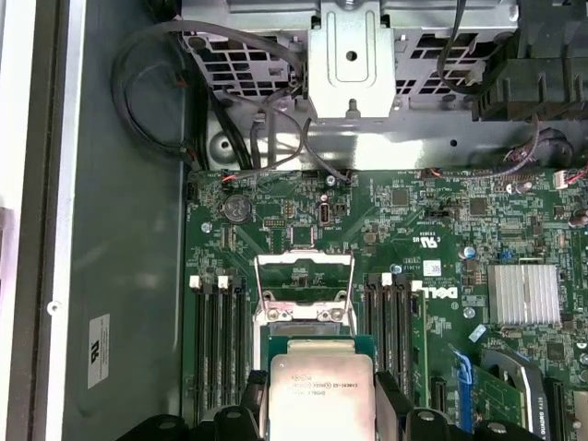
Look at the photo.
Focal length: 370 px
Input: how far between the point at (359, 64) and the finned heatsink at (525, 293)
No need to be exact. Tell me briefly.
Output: 19 cm
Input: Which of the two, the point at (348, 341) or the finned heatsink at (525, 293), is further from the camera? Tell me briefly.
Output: The finned heatsink at (525, 293), by depth.
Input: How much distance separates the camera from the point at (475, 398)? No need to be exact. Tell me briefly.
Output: The point at (475, 398) sits about 24 cm away.
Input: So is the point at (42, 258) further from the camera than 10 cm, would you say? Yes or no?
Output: Yes.
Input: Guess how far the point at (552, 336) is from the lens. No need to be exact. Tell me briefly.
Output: 26 cm from the camera.
